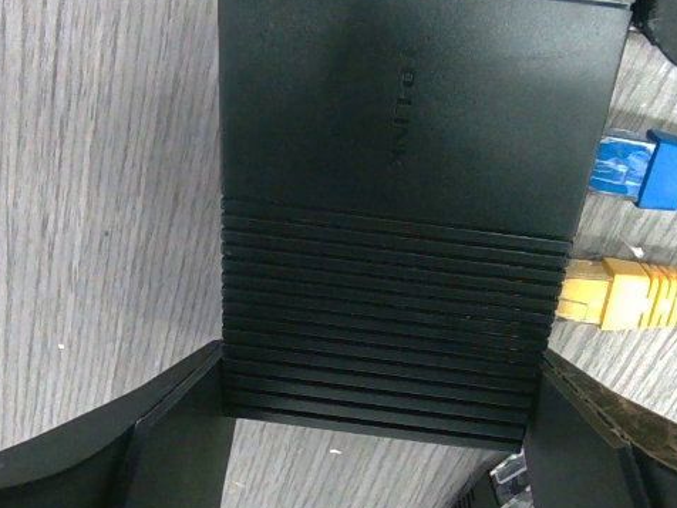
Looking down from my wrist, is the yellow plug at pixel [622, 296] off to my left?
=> no
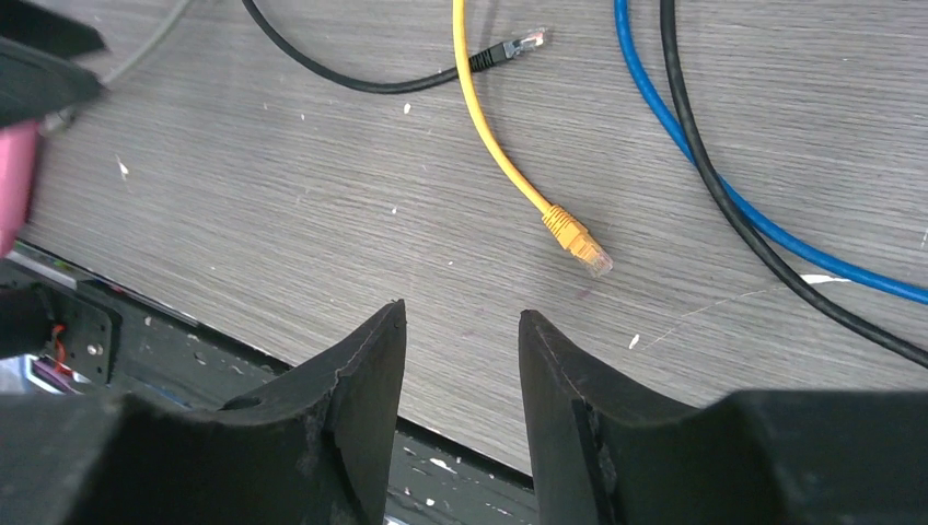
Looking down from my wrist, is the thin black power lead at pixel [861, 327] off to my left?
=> no
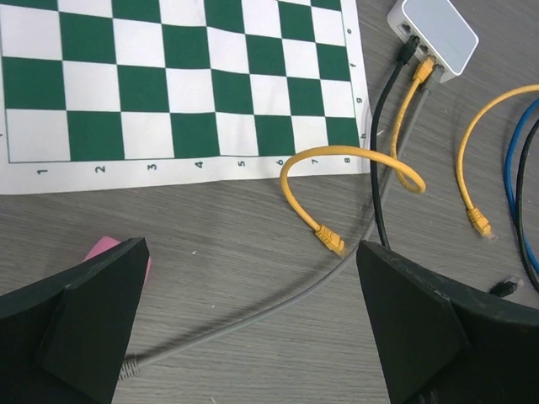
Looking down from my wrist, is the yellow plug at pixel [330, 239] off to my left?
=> no
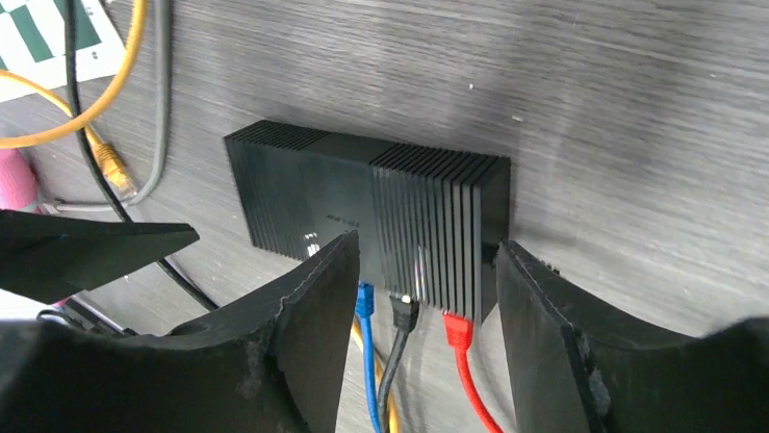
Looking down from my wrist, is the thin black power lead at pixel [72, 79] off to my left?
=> yes
